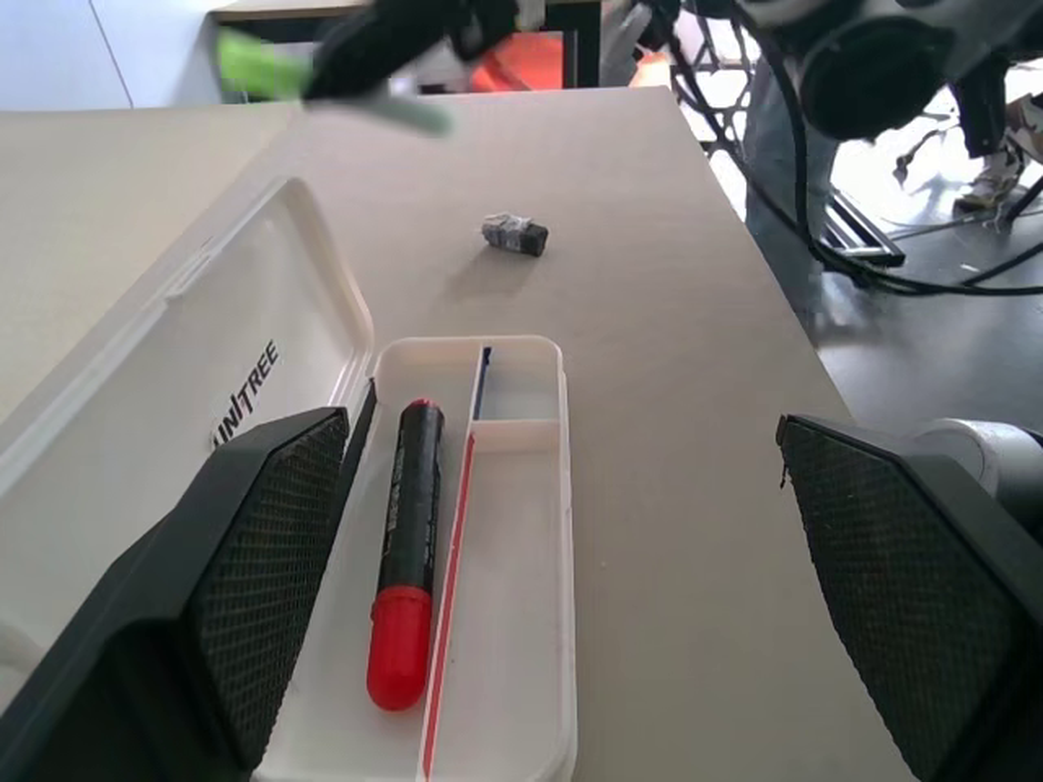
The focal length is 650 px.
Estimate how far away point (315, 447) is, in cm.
8.9
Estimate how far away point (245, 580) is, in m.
0.066
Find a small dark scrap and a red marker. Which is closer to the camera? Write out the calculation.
Small dark scrap: at (509, 232), depth ~ 37.6 cm
Red marker: at (400, 644), depth ~ 17.8 cm
Depths: 17.8 < 37.6
Answer: red marker
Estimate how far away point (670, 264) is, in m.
0.366
